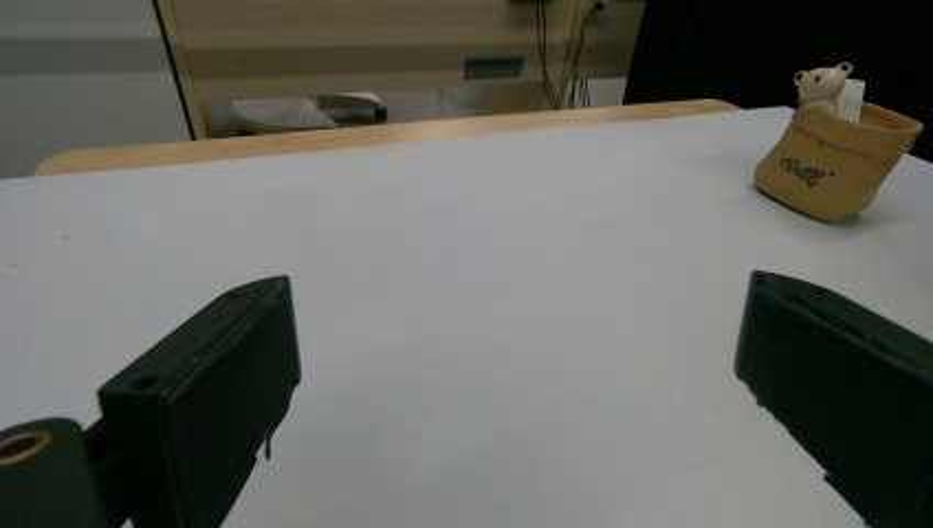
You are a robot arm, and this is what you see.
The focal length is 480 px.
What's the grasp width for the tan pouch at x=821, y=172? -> Somewhere near 0.075 m.
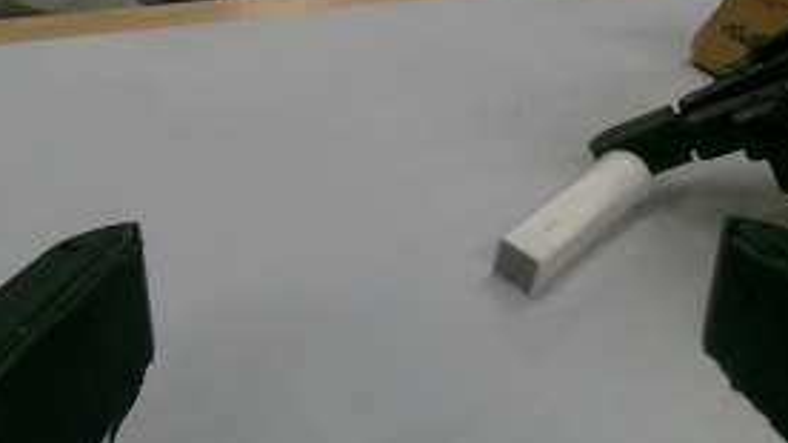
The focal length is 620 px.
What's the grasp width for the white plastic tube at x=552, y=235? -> Somewhere near 0.022 m.
